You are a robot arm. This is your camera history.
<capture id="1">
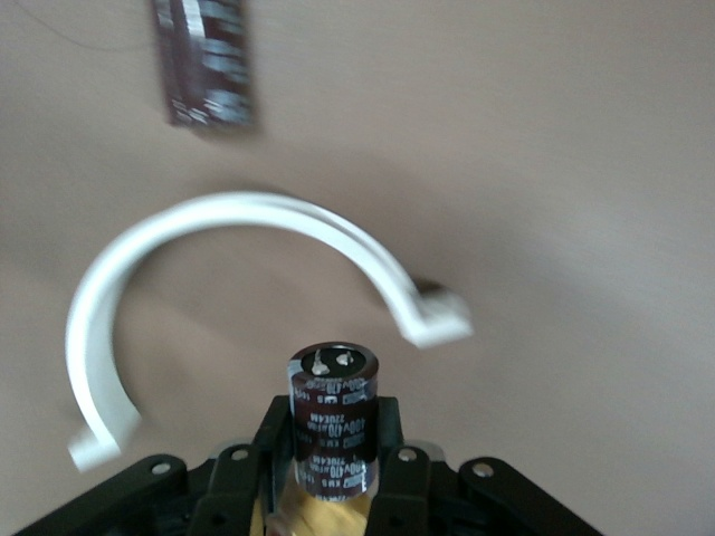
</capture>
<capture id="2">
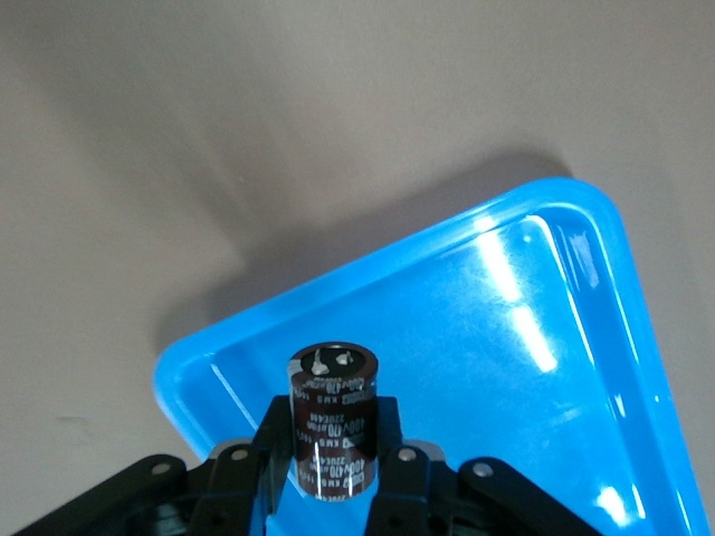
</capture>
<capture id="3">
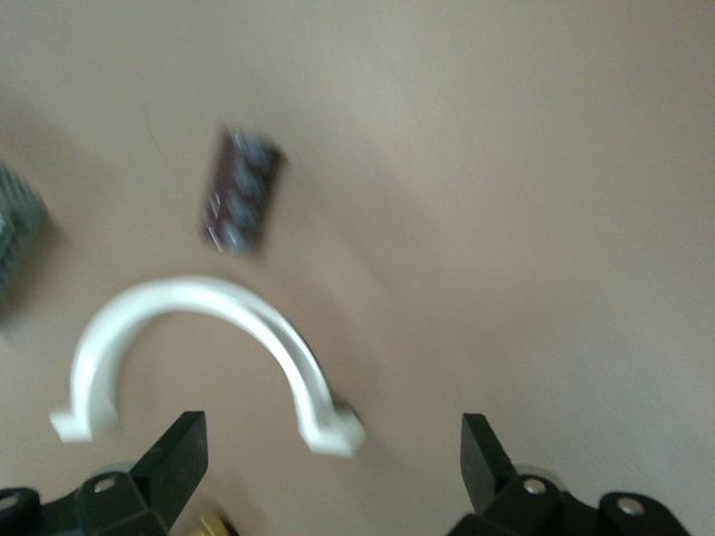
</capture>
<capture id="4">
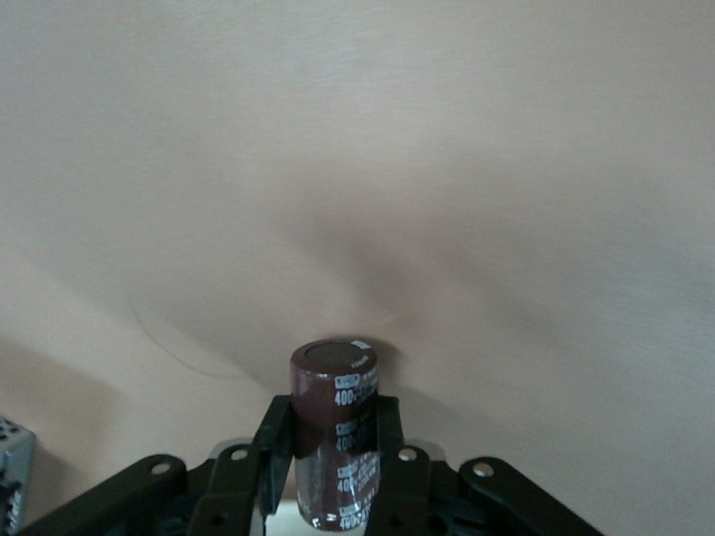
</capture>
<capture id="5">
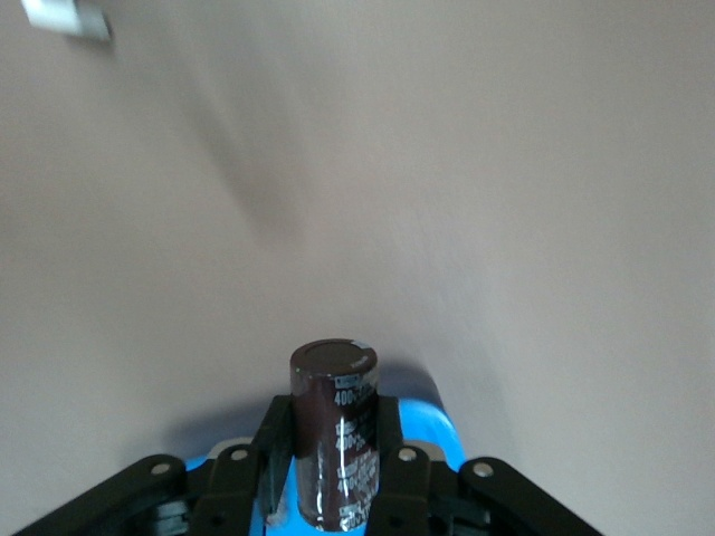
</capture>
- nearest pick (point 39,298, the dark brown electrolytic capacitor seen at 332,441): dark brown electrolytic capacitor seen at 332,441
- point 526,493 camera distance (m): 0.100
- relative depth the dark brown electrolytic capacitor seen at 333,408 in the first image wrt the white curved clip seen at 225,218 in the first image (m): -0.046
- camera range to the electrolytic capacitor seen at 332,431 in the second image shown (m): 0.135
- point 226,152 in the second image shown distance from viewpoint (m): 0.225
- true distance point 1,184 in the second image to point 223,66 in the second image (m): 0.142
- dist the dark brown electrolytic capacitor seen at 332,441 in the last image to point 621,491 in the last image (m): 0.358
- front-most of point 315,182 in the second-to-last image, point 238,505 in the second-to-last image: point 238,505 in the second-to-last image
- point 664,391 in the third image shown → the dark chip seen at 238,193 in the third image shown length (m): 0.243
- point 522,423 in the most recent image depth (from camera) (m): 0.341
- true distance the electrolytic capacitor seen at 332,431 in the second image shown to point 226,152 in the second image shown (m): 0.156
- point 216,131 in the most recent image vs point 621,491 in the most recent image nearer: point 216,131 in the most recent image
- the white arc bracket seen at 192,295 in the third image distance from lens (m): 0.258
